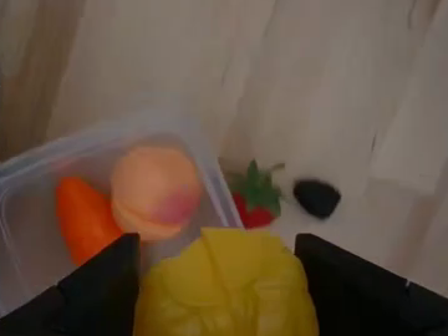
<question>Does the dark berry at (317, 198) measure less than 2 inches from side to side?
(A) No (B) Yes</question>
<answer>B</answer>
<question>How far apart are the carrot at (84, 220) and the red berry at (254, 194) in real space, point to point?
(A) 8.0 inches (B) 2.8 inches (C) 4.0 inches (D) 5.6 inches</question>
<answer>C</answer>
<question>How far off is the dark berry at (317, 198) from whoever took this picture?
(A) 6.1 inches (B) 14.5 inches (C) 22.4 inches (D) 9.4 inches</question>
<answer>D</answer>
